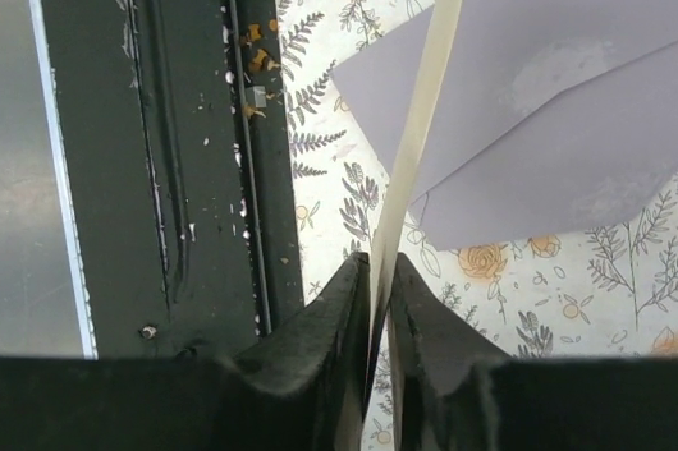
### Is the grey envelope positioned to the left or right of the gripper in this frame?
right

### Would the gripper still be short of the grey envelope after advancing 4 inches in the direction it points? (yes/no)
yes

